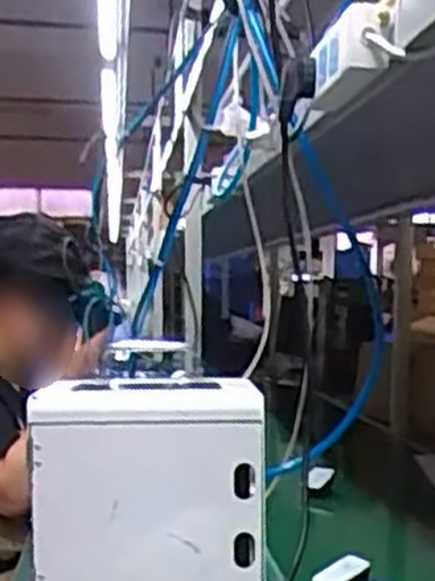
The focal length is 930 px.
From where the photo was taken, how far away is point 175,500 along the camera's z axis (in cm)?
83.8

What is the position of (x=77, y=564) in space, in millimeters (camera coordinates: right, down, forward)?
(-129, 251, 837)

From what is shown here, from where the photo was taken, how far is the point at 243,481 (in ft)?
2.742

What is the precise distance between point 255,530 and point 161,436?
0.408ft

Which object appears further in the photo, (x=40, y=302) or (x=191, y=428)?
(x=40, y=302)

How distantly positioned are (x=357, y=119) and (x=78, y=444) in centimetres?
107.7

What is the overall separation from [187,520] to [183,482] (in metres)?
0.037

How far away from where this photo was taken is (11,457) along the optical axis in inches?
57.07

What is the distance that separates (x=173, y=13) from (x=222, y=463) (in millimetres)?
1956

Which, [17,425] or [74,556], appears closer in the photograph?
[74,556]

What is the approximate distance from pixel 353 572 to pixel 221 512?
350mm

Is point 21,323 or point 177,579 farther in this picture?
point 21,323

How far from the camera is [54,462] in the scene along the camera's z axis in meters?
0.833

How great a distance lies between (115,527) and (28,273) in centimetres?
78.1

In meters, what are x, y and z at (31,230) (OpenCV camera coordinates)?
(-0.319, -0.099, 1.630)

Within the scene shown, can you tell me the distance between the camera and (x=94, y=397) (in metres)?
0.851

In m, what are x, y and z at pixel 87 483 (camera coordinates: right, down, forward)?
(-0.118, 0.175, 0.834)

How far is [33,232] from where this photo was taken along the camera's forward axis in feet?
5.337

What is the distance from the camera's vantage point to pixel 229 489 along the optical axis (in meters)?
0.836

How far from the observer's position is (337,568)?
110.8cm

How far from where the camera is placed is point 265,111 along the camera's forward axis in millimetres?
1255
